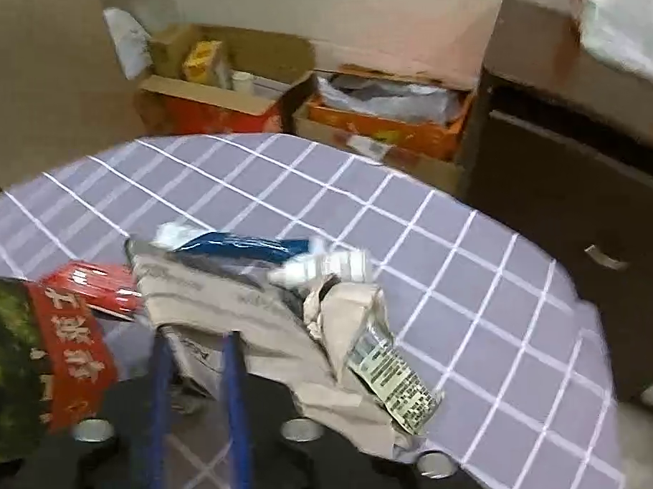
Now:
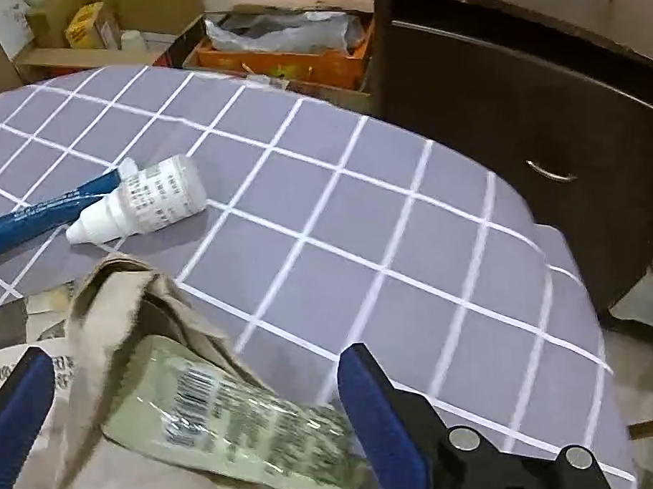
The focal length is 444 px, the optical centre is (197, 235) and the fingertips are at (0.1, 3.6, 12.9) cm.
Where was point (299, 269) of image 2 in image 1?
[425, 312]
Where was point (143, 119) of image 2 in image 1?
[317, 187]
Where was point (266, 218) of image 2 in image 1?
[406, 275]
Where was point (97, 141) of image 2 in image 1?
[282, 199]
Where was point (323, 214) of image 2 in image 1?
[443, 277]
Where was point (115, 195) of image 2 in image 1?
[313, 261]
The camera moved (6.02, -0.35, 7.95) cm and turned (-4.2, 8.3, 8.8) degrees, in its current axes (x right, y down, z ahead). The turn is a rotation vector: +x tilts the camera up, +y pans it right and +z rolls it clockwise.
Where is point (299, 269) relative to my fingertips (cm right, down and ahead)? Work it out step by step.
Same point in image 1: (425, 312)
Lens distortion: too large to triangulate
Depth by eye ~ 15.9 cm
Right of the camera ~ 3.8 cm
Down from the camera ~ 1.3 cm
From the fingertips = (right, down, depth) - fingertips = (3.8, 1.3, 15.9) - (0.1, 3.6, 12.9) = (3.7, -2.3, 3.0) cm
Between the fingers? no
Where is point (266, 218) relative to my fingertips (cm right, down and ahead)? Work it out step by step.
Same point in image 1: (406, 275)
Lens distortion: too large to triangulate
Depth by eye ~ 17.5 cm
Right of the camera = (x - centre x) * depth / focal length = (266 - 197) * 17.5 / 444 = 2.7 cm
Down from the camera = (y - centre y) * depth / focal length = (218 - 235) * 17.5 / 444 = -0.7 cm
From the fingertips = (right, down, depth) - fingertips = (2.7, -0.7, 17.5) - (0.1, 3.6, 12.9) = (2.6, -4.3, 4.6) cm
Between the fingers? no
